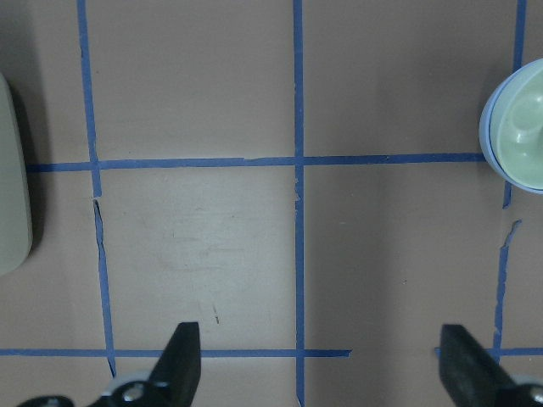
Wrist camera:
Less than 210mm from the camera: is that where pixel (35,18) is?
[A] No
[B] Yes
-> [A] No
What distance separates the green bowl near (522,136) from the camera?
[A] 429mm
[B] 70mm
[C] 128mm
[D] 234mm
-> [A] 429mm
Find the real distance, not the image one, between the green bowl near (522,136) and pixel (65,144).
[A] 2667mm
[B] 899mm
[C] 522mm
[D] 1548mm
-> [C] 522mm
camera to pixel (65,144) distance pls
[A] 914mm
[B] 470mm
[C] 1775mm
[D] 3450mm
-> [B] 470mm
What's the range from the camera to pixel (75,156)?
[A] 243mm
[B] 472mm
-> [B] 472mm
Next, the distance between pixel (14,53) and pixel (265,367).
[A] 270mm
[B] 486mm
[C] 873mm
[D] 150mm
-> [B] 486mm
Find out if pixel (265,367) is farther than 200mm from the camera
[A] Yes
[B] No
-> [A] Yes
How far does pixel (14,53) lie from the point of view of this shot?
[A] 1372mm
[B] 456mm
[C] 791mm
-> [B] 456mm
